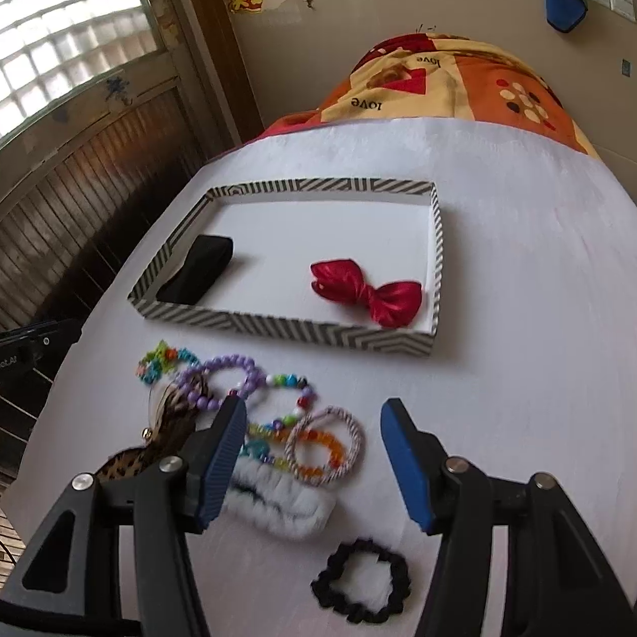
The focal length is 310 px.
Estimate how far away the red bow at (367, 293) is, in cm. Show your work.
True size ≈ 10.3 cm
Endpoints: (313, 275), (418, 310)
Size in the image = sqrt((418 - 313)^2 + (310 - 275)^2) = 111 px
Depth = focal length * true size / size in the image = 310 * 10.3 / 111 = 28.8 cm
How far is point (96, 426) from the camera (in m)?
0.264
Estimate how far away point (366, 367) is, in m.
0.252
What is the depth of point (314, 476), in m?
0.199
